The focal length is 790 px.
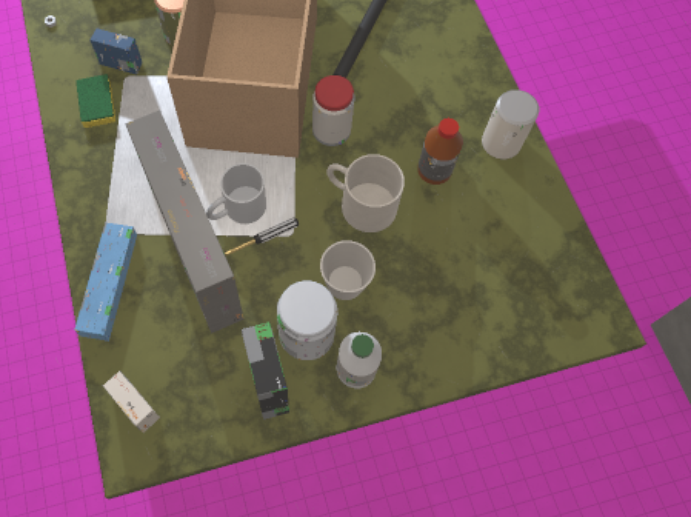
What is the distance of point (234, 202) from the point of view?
1235 mm

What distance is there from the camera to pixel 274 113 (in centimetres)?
122.6

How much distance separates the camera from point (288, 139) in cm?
130.2

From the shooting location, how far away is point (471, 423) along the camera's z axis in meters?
2.061

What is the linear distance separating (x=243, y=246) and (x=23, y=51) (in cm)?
153.1

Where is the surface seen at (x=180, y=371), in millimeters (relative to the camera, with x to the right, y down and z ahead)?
(-255, 175, 1223)

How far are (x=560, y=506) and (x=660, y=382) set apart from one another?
41.1 centimetres

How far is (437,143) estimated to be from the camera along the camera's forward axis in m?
1.252

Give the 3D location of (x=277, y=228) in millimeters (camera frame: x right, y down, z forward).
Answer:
(-112, -50, 1295)

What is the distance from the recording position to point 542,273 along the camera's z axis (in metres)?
1.313

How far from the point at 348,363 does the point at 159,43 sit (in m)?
0.718

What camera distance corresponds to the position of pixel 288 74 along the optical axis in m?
1.417

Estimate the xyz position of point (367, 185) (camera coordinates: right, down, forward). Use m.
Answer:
(0.035, -0.124, 1.346)

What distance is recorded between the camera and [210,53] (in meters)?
1.425

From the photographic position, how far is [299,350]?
3.873 feet

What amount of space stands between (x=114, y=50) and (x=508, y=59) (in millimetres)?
1446

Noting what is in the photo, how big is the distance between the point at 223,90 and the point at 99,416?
0.531 meters
